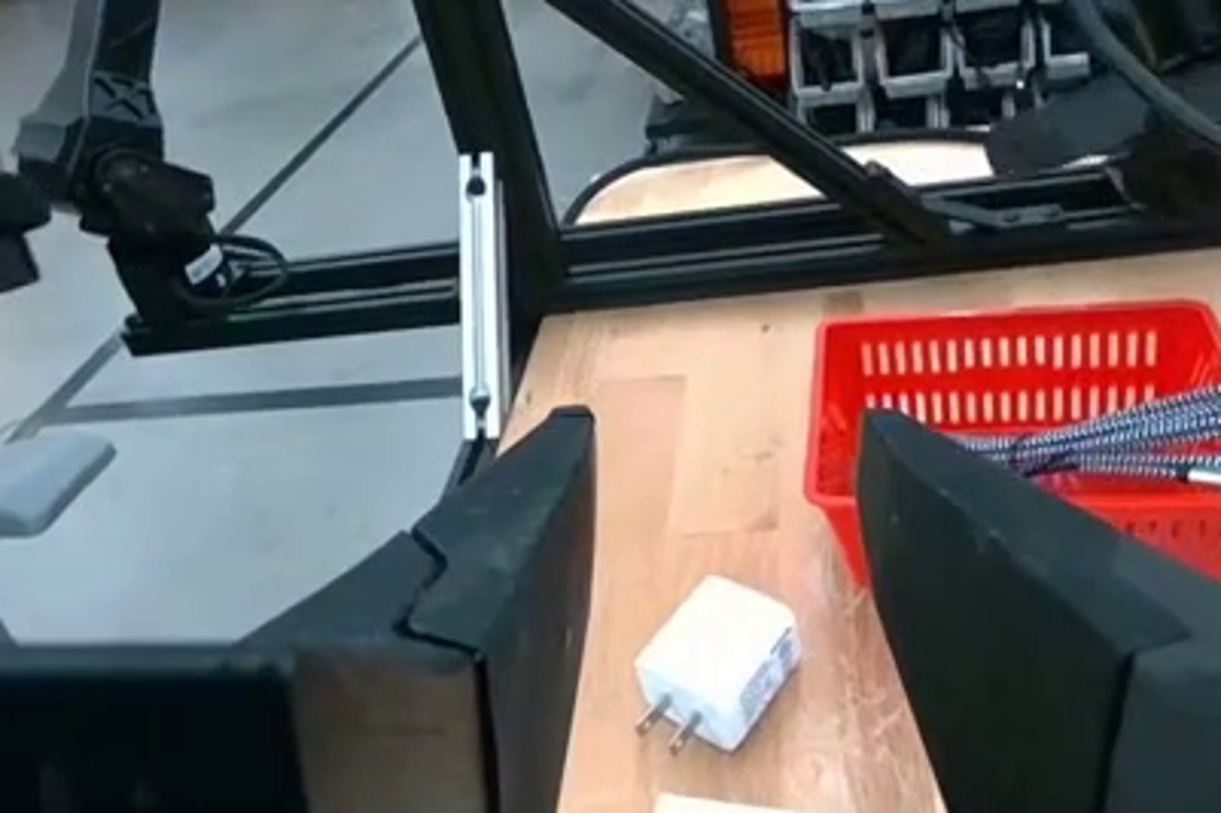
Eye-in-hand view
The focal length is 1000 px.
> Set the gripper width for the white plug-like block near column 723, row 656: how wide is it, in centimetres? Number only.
4
